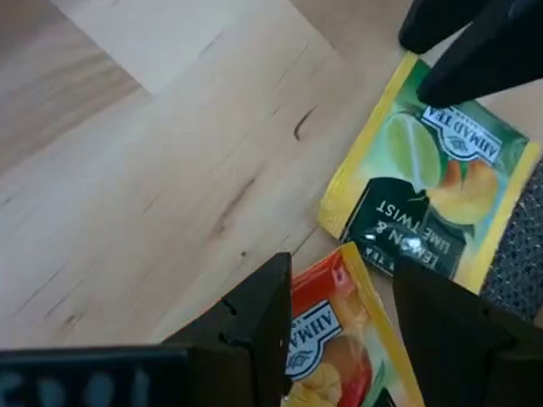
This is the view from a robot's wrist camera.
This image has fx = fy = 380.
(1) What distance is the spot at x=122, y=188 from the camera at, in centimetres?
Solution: Approx. 11.0 cm.
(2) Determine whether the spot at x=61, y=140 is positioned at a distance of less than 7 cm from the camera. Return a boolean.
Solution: False
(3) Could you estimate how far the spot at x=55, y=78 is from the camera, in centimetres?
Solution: Approx. 10.8 cm.
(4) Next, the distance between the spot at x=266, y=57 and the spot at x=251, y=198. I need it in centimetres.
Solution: Approx. 4.6 cm.
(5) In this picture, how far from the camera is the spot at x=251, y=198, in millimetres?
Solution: Approx. 119 mm.
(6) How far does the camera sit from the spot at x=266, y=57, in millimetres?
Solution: Approx. 122 mm.
